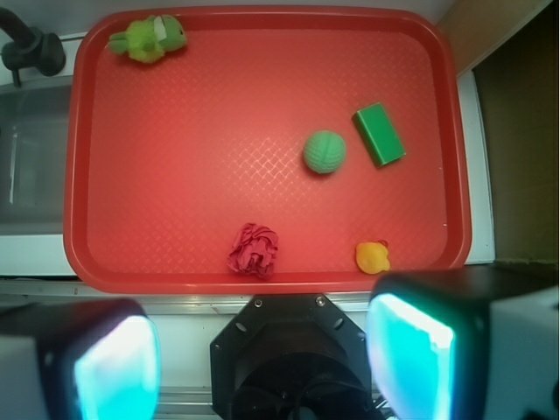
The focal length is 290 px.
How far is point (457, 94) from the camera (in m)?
0.300
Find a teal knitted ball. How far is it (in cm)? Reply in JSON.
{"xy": [325, 151], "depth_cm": 28.2}
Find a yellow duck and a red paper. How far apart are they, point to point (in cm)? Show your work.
Yellow duck: pixel (373, 255), depth: about 28.5 cm
Red paper: pixel (254, 250), depth: about 27.6 cm
Gap in the image plane: about 11.8 cm
Depth gap = 28.5 - 27.6 = 0.9 cm
Total distance = sqrt(gap in the image plane^2 + depth gap^2) = sqrt(11.8^2 + 0.9^2) = 11.8 cm
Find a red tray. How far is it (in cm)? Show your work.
Position in the image: (262, 52)
Edges: (67, 150), (464, 150)
Size in pixels = 464 - 67 = 397 px
Actual size: about 41.7 cm
Distance from the camera = focal length * actual size / size in pixels = 290 * 41.7 / 397 = 30.5 cm
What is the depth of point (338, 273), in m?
0.293
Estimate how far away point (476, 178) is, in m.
0.312
